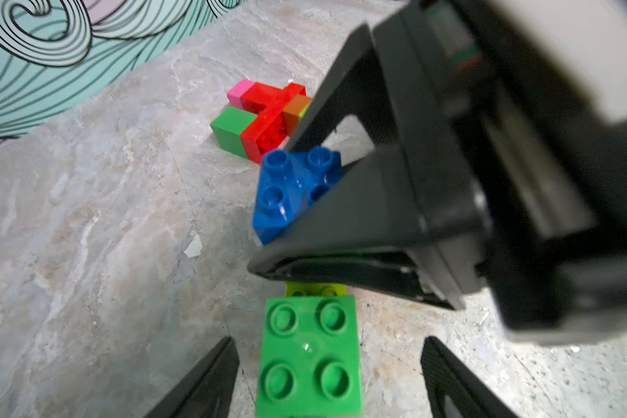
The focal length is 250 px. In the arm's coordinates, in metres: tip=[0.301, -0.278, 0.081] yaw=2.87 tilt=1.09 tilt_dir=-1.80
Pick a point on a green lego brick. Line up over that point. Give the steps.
Green lego brick: at (309, 355)
Spot straight below the gripper: (329, 342)
Error right in the picture ≈ -0.007 m
Error up in the picture ≈ -0.004 m
Picture right, in the arm's axes = (cos(yaw), sin(yaw)) = (cos(2.87), sin(2.87)) = (-0.963, 0.268)
Picture up, in the arm's axes = (-sin(yaw), cos(yaw)) = (-0.268, -0.963)
Move = error right × picture right + error up × picture up = -0.007 × (-0.963, 0.268) + (-0.004) × (-0.268, -0.963) = (0.008, 0.002) m
Goal = tip + move = (0.301, -0.278) + (0.008, 0.002) = (0.309, -0.276) m
Length of the move = √(0.008² + 0.002²) = 0.008 m
Lined up to begin with (within 0.02 m)? 0.008 < 0.02, so yes
